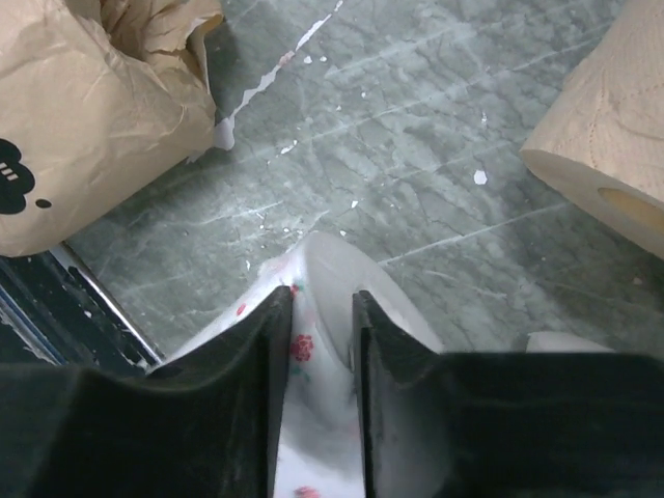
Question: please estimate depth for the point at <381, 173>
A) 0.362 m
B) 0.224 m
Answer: B) 0.224 m

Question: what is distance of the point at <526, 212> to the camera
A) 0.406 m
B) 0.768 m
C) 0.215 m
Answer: C) 0.215 m

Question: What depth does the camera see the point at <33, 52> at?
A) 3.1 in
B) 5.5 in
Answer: B) 5.5 in

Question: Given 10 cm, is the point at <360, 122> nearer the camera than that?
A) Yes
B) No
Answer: B) No

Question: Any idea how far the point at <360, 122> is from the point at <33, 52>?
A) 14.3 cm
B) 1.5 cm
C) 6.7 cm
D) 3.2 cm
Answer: A) 14.3 cm

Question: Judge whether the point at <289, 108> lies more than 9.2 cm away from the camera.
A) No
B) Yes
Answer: B) Yes

